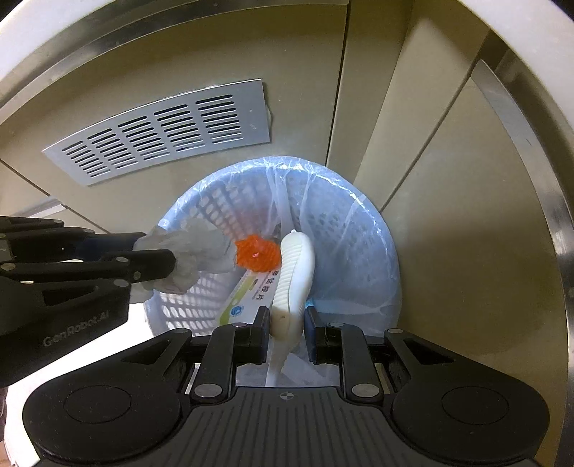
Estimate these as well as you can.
In this picture, how far from the camera is the point at (266, 292)? Round it. Reply in plain English.

The depth of the point at (266, 292) is 33 cm.

Estimate depth: the point at (175, 367). Round it. Reply in plain English.

Relative to the camera, the point at (175, 367) sits at a depth of 7 cm.

I'd like to know the distance between the point at (161, 47) and the point at (236, 100). Round it. Reply in plain English.

The 3D distance between the point at (161, 47) and the point at (236, 100) comes to 8 cm.

So how far away from us is the point at (236, 100) in this picture? Round it. Reply in plain English.

The distance from the camera to the point at (236, 100) is 19 cm.

distance from camera to the point at (240, 78)? Round it. Reply in plain English.

The estimated depth of the point at (240, 78) from the camera is 17 cm.

i need the depth for the point at (377, 326)
Round it. Reply in plain English.

From the viewpoint of this photo, the point at (377, 326) is 22 cm away.

Please tell me the depth of the point at (438, 373) as seen from the camera. Round it. Reply in plain English.

In camera coordinates, the point at (438, 373) has a depth of 6 cm.

Please determine how far apart the point at (377, 326) and the point at (438, 373) are. Round it. Reply in plain English.

Taking depth into account, the point at (377, 326) and the point at (438, 373) are 18 cm apart.

